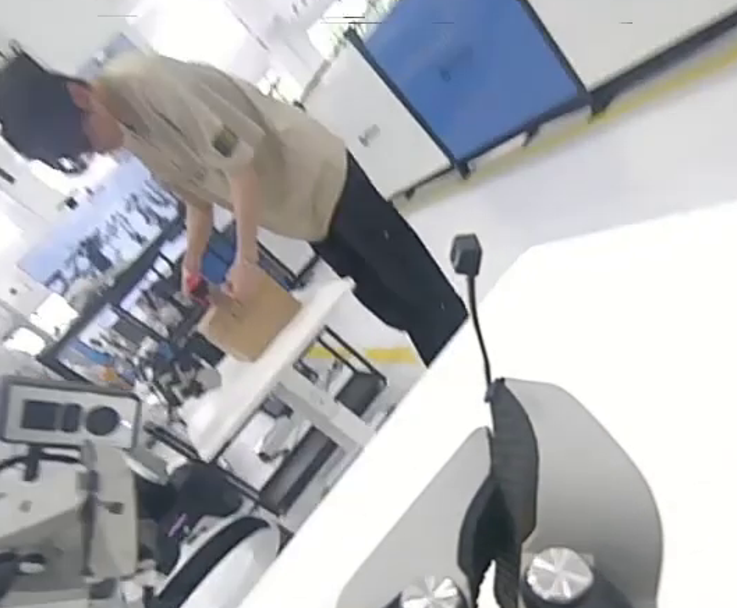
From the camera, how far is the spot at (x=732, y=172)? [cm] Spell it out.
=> one hundred seventy-eight centimetres
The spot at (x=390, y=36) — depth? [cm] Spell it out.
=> three hundred sixty-six centimetres
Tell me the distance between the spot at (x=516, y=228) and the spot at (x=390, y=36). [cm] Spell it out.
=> one hundred forty centimetres
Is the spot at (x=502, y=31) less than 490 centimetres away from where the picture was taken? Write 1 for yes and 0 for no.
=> 1
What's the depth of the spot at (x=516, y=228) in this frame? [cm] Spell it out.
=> two hundred eighty-four centimetres
